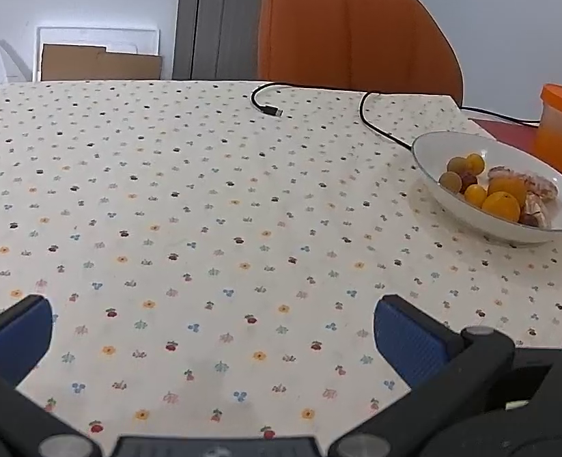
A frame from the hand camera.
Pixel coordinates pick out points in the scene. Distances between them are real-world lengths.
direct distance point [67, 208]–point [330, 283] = 22.2cm
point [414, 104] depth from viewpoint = 76.5cm
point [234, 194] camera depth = 46.3cm
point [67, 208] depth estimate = 39.8cm
